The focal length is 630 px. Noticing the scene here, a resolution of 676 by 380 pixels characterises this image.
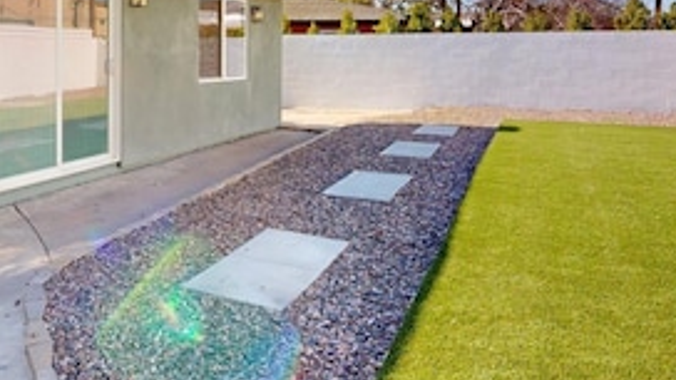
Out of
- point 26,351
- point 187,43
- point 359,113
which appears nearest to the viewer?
point 26,351

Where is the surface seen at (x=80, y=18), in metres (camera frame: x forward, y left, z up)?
(5.98, 2.65, 1.75)

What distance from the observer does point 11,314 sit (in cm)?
326

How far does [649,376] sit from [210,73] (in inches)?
287

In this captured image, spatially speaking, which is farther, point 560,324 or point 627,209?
point 627,209

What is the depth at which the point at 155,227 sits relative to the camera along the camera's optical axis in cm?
491

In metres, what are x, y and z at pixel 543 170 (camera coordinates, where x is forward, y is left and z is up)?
(7.88, -2.19, 0.29)

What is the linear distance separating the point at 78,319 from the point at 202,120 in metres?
5.88

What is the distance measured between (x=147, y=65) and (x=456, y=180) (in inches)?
145

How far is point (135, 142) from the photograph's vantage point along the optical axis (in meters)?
7.17

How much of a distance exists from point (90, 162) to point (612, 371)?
514 cm

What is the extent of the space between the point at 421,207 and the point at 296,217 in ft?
3.79

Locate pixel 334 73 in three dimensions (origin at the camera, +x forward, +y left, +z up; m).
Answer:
(15.79, 0.19, 2.92)

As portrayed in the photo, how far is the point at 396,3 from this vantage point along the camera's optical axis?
22.8m

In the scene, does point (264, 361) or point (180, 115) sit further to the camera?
point (180, 115)

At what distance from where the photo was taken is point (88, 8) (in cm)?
608

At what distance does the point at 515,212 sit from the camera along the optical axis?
5.84 m

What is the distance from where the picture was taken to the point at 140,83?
714 cm

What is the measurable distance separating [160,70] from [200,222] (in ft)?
10.4

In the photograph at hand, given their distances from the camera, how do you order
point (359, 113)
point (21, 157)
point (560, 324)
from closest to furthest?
point (560, 324) → point (21, 157) → point (359, 113)

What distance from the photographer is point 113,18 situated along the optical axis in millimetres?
6512

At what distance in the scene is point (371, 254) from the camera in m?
4.48

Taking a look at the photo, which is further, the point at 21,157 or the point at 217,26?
the point at 217,26
